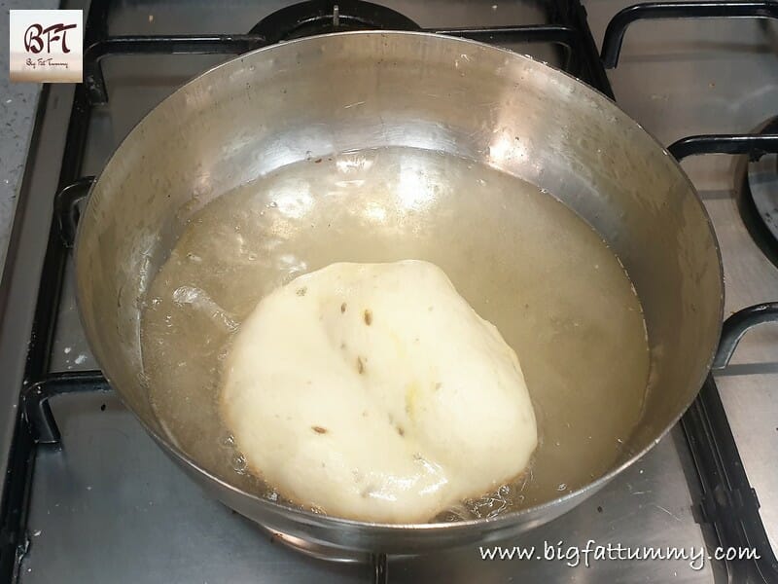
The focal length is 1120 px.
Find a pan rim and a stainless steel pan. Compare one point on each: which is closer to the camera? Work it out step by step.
Pan rim: pixel (404, 527), depth ≈ 38.2 cm
Stainless steel pan: pixel (426, 120), depth ≈ 57.9 cm
Compare the depths: 38.2 < 57.9
Closer to the camera: pan rim
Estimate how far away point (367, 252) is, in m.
0.533
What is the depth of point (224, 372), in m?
0.480
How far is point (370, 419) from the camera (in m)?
0.451
